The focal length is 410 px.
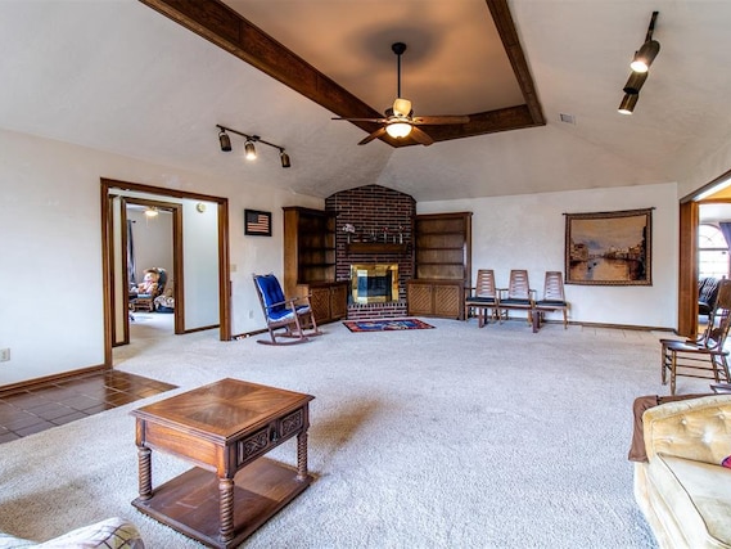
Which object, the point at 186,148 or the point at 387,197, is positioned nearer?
the point at 186,148

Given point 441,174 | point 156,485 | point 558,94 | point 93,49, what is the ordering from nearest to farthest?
point 156,485, point 93,49, point 558,94, point 441,174

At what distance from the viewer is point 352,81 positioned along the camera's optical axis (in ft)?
15.0

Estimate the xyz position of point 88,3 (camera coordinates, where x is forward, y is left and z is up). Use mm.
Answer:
(2792, 1834, 1795)

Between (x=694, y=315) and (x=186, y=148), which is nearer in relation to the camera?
(x=186, y=148)

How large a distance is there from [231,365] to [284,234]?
2.80 metres

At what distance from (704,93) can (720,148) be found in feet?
4.51

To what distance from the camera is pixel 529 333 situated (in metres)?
6.10

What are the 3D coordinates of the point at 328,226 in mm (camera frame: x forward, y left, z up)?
(7634, 678, 876)

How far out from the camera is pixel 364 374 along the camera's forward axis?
159 inches

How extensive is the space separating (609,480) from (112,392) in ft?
12.4

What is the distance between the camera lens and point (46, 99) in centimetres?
350

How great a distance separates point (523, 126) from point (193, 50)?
4.00 metres

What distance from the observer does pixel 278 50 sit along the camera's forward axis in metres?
3.83

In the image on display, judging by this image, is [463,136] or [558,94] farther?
[463,136]

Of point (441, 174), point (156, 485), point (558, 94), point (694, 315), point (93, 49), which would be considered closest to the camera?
point (156, 485)

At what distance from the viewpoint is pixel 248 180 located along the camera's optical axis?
6067mm

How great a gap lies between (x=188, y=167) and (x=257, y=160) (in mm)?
884

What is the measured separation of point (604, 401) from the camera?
126 inches

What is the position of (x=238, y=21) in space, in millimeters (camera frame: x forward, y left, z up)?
(3387, 1029, 2056)

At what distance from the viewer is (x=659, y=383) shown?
3.62 m

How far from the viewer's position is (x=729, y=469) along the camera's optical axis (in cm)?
140

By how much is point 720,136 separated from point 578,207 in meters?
3.08
